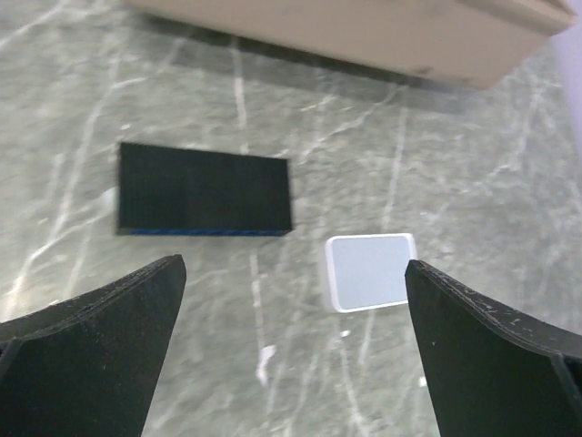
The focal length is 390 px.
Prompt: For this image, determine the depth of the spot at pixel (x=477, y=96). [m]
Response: About 0.547 m.

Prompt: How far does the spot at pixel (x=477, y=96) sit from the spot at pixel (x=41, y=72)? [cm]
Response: ~52.0 cm

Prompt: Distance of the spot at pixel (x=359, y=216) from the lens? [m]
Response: The depth is 0.405 m.

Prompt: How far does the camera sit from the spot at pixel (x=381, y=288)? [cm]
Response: Its depth is about 36.9 cm.

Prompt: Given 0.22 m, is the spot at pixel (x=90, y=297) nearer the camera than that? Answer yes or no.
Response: Yes

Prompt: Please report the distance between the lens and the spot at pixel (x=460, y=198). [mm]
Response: Estimated at 480 mm.

